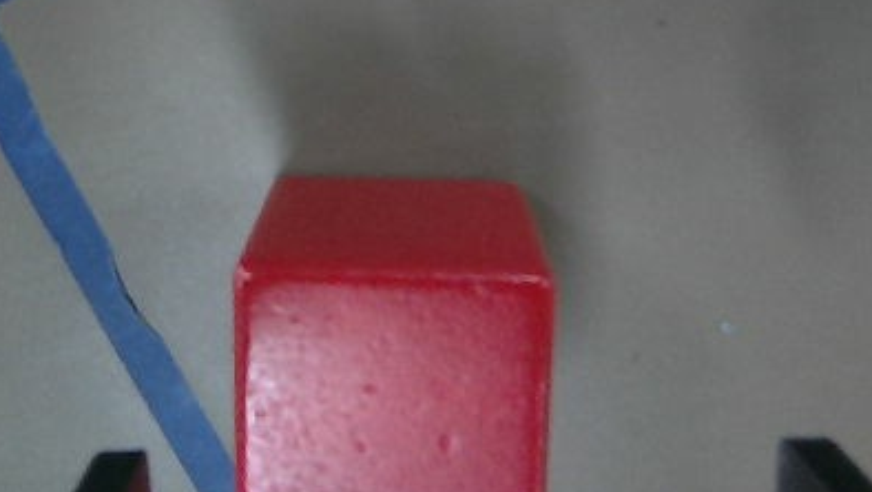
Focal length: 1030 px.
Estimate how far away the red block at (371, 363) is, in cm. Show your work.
Actual size ≈ 4.9 cm
Edge pixels: (237, 359), (549, 369)
Size in the image = √((549 - 237)² + (369 - 359)²) = 312 px
Depth = focal length × actual size / size in the image = 1030 × 4.9 / 312 = 16.2 cm
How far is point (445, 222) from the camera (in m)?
0.179
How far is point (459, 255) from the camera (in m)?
0.165
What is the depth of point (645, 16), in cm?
19.5
